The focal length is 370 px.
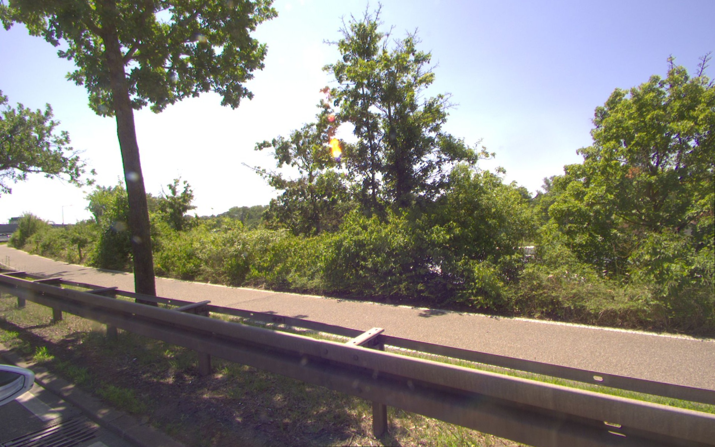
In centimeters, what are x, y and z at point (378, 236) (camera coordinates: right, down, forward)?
(38, 11, 683)

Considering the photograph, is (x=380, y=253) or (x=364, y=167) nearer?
(x=380, y=253)

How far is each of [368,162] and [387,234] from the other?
7.75ft

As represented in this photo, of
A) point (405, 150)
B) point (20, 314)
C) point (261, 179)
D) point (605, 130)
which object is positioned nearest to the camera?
point (20, 314)

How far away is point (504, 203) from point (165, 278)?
8923 mm

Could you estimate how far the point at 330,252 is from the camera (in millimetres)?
7433

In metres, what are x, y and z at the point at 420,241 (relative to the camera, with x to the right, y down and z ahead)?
(1.10, 0.19, 6.40)

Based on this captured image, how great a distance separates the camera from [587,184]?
321 inches

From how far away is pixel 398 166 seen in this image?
9.11 metres

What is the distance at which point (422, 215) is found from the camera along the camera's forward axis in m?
7.01

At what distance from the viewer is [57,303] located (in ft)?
15.4

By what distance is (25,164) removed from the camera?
1216 centimetres

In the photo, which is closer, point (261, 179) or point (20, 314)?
point (20, 314)

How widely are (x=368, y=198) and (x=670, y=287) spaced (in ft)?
21.3

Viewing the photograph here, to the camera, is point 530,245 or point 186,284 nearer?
point 530,245

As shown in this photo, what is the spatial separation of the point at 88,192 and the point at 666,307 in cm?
2118

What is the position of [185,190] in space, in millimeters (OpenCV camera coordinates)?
(-9637, -2154, 20454)

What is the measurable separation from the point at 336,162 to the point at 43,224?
31.0m

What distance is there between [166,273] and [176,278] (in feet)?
3.66

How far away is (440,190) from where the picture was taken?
858cm

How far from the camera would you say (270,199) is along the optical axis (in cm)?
1542

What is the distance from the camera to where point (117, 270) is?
12361mm

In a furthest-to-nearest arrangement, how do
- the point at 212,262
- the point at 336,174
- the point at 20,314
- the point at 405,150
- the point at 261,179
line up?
the point at 261,179
the point at 336,174
the point at 212,262
the point at 405,150
the point at 20,314
